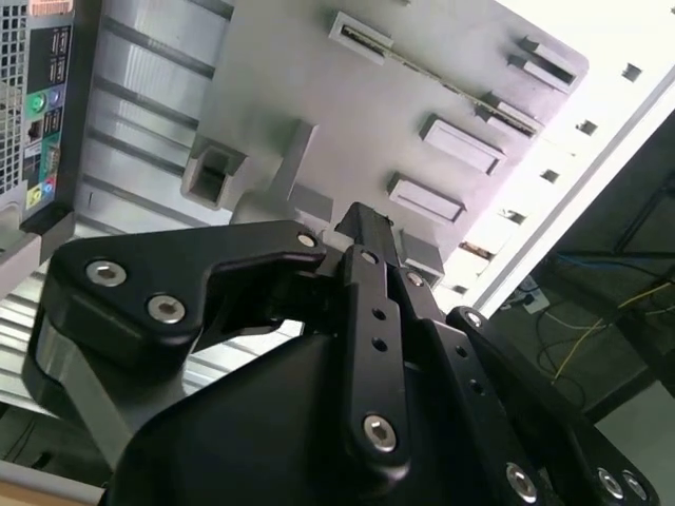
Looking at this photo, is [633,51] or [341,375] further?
[633,51]

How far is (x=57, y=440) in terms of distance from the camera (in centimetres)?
198.0

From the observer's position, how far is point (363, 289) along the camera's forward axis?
0.337 feet

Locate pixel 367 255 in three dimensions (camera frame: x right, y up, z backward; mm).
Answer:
(10, -2, -129)

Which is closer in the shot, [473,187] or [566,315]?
[473,187]

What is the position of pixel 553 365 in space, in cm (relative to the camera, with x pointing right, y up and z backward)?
(81.5, -43.3, -155.5)

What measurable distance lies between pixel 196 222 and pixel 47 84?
0.445ft

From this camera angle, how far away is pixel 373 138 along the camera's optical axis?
0.29 meters

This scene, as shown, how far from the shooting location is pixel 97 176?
0.32 m

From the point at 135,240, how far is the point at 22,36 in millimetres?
213

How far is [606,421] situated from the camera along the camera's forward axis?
1.68 metres

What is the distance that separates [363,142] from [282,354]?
0.771 feet

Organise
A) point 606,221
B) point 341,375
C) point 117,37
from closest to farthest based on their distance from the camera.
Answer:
point 341,375
point 117,37
point 606,221

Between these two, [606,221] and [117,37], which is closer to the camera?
[117,37]

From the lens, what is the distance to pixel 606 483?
0.262ft

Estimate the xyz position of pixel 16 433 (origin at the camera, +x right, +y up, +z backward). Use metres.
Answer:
(-1.354, -0.780, -1.751)

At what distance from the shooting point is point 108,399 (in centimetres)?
6.6

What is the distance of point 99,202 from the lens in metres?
0.34

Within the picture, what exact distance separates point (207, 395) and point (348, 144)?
251 millimetres

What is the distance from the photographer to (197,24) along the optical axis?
0.27 m

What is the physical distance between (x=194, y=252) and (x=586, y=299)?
4.985ft

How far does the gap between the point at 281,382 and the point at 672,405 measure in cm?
189.6

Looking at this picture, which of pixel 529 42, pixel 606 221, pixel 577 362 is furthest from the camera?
pixel 577 362
